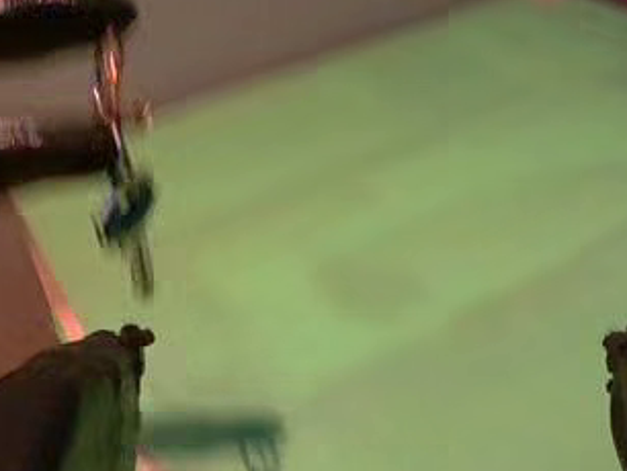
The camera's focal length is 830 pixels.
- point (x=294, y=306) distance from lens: 435 millimeters
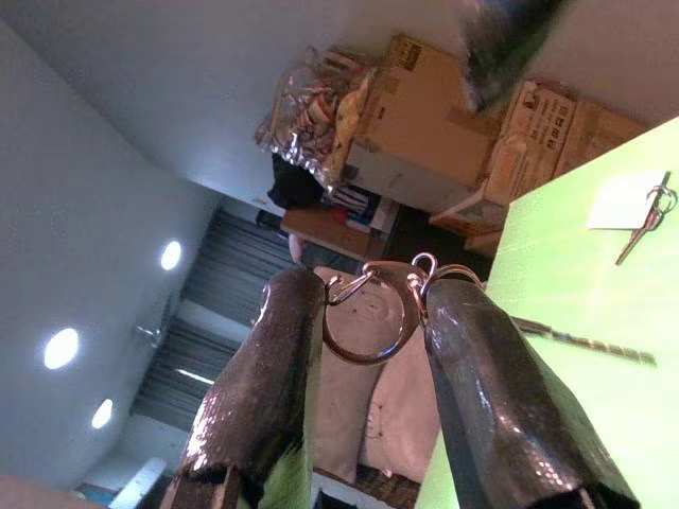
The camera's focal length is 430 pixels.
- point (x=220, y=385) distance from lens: 67 millimeters
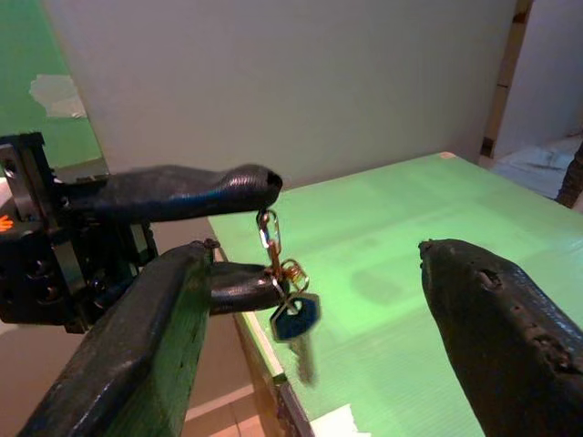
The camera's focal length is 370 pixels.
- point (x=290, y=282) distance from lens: 134 millimeters
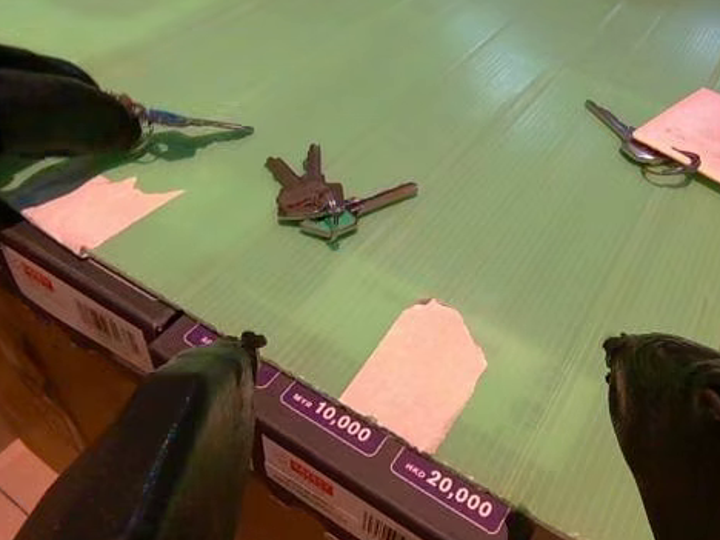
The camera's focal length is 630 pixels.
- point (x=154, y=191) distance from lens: 251 millimeters
